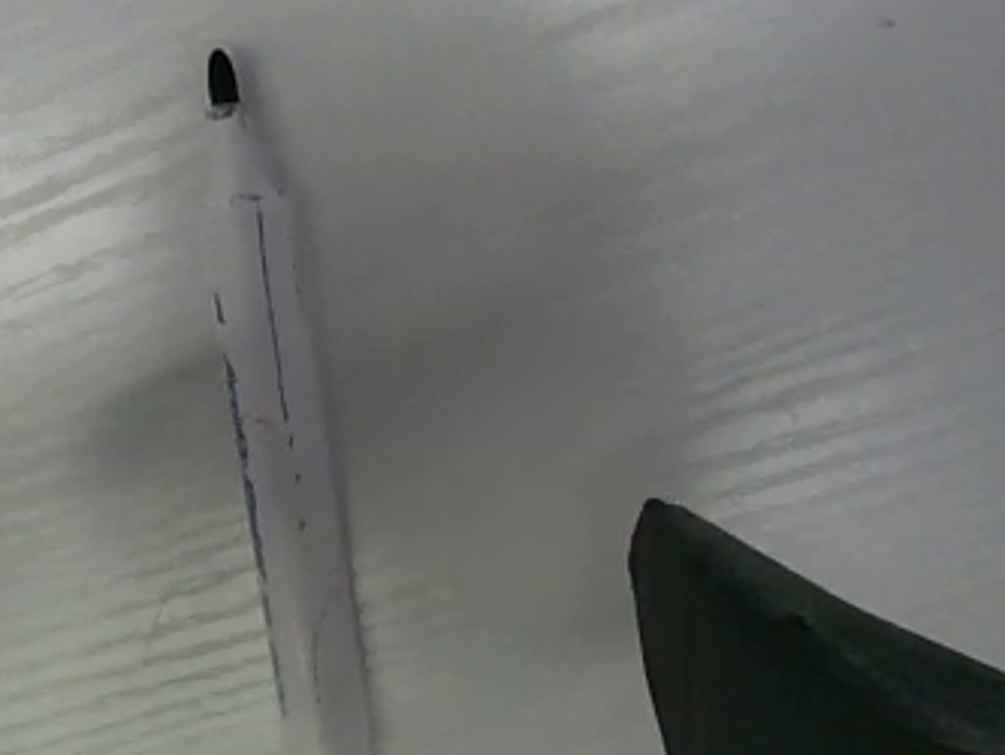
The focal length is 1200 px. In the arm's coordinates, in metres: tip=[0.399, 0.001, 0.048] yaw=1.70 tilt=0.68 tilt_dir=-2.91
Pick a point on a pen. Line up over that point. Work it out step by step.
Pen: pixel (273, 375)
Spot straight below the gripper: (314, 484)
Offset right in the picture: about -0.006 m
Offset up in the picture: about 0.017 m
Picture right, in the arm's axes = (cos(yaw), sin(yaw)) = (cos(1.70), sin(1.70)) = (-0.129, 0.992)
Picture up, in the arm's axes = (-sin(yaw), cos(yaw)) = (-0.992, -0.129)
Move = offset right * picture right + offset up * picture up = -0.006 * (-0.129, 0.992) + 0.017 * (-0.992, -0.129) = (-0.016, -0.008) m
Goal = tip + move = (0.399, 0.001) + (-0.016, -0.008) = (0.383, -0.007) m
Distance to move = sqrt((-0.016)^2 + (-0.008)^2) = 0.018 m
Lined up to begin with (within 0.02 m)? 0.018 < 0.02, so yes
